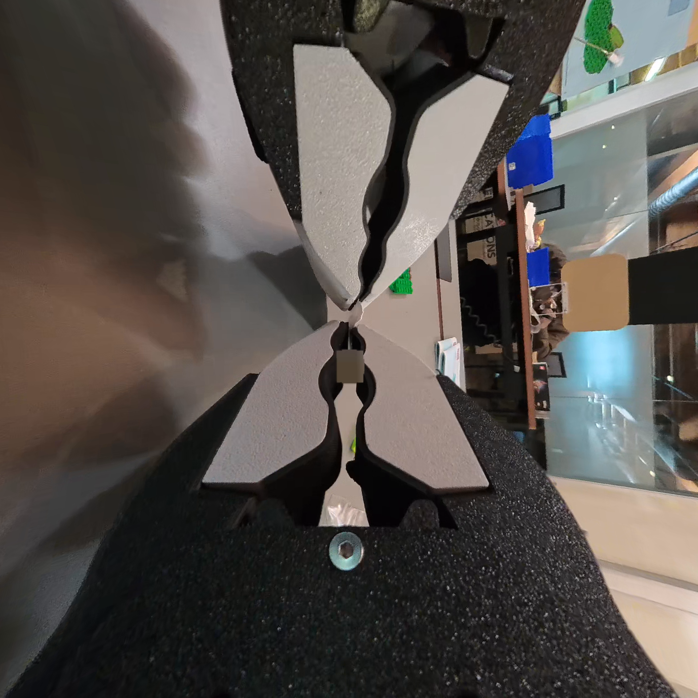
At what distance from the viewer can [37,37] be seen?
3.48 inches

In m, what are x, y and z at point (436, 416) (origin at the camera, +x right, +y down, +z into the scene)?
(0.024, 0.018, 0.080)

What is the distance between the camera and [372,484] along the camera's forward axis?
72mm

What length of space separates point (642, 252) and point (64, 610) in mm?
4197

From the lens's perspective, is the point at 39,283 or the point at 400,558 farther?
the point at 39,283

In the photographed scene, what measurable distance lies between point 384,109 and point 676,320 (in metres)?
1.690

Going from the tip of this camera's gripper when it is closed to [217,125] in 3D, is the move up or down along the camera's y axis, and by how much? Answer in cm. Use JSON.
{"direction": "up", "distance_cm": 9.7}

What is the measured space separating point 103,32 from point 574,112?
433.0 cm

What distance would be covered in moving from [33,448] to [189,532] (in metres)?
0.067

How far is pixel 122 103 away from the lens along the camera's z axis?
0.107 metres

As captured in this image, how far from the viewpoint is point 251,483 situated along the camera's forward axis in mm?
63

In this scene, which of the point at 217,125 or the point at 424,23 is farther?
the point at 217,125

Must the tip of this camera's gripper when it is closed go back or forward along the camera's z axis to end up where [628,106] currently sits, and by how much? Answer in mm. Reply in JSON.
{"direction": "forward", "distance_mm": 2603}

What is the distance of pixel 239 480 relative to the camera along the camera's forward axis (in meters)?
0.064

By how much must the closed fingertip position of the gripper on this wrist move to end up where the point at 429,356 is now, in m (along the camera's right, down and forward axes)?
(0.114, 0.021, 0.274)

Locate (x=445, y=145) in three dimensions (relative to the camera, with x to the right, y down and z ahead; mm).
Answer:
(30, -63, 90)

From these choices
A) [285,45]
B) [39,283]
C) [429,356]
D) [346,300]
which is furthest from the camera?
[429,356]

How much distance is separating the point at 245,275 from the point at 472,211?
2083 mm

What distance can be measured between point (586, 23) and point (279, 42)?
10.278ft

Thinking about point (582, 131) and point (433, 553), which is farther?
point (582, 131)

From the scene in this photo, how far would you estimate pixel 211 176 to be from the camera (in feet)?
0.446

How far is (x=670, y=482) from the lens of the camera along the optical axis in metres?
2.954

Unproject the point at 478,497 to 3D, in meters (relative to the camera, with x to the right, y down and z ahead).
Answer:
(0.027, 0.031, 0.062)

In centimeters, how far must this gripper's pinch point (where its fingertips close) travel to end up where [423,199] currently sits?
6.4

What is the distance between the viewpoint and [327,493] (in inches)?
7.89

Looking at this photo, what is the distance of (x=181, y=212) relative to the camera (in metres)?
0.123

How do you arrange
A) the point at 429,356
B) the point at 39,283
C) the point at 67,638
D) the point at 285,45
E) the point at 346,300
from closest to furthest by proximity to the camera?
the point at 67,638, the point at 285,45, the point at 39,283, the point at 346,300, the point at 429,356
